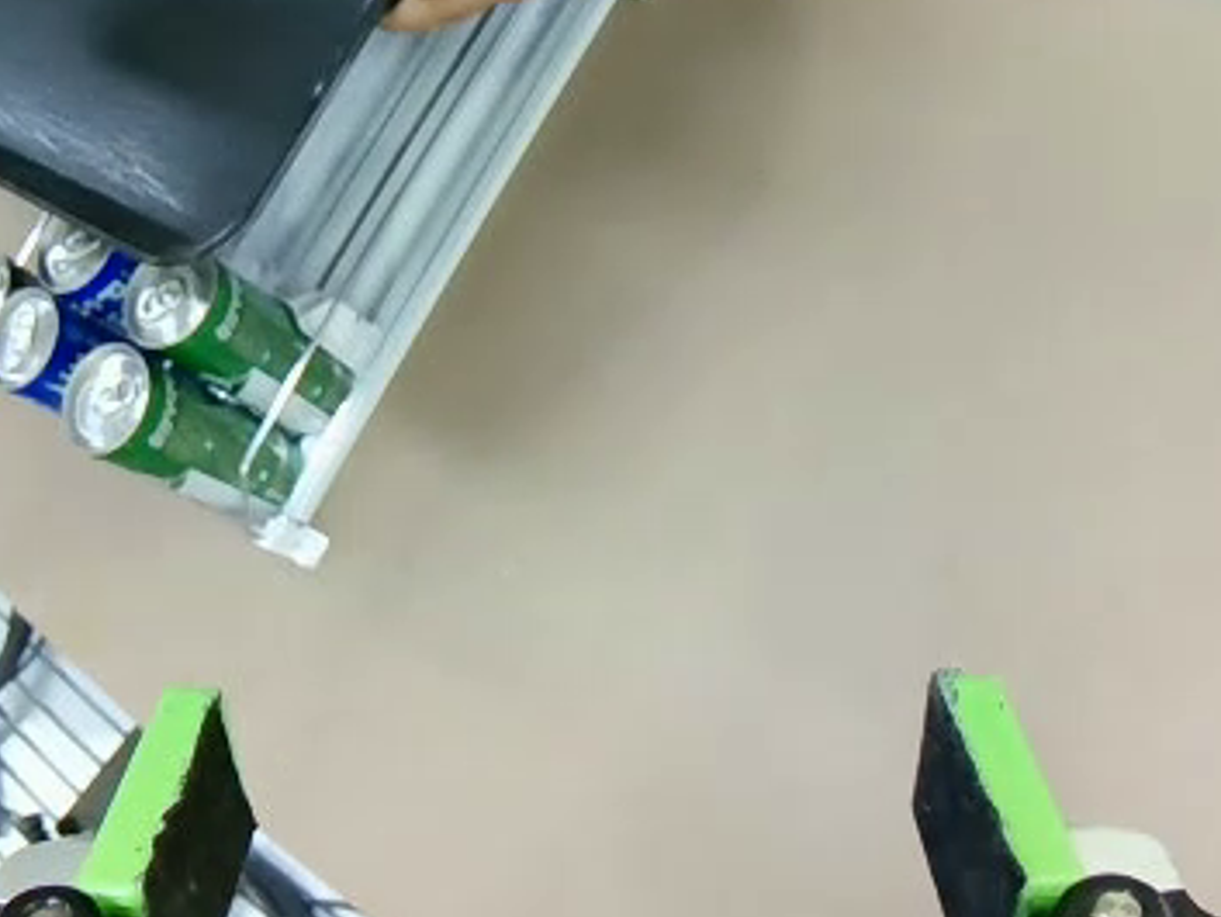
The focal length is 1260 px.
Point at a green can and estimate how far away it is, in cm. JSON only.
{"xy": [140, 410], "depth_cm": 52.7}
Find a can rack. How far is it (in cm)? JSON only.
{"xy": [378, 202], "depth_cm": 69.7}
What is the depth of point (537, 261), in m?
0.654
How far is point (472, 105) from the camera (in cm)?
70.0
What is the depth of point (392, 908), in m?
0.550
